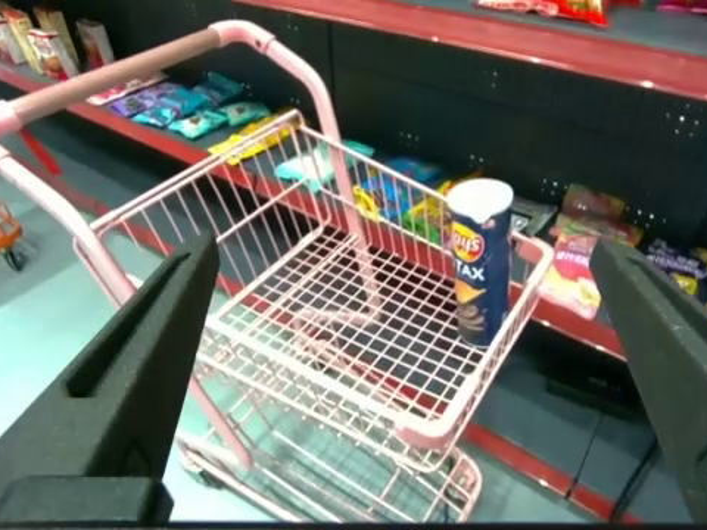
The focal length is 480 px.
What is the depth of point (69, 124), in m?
2.185
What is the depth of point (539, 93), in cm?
90.6
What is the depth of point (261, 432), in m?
1.169
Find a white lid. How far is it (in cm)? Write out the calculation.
Position in the image: (480, 198)
Edge pixels: (447, 200), (511, 200)
Size in pixels = 511 − 447 = 64 px
Real size ≈ 6.7 cm
Depth = focal length × real size ÷ size in pixels = 480 × 6.7 ÷ 64 = 50.2 cm
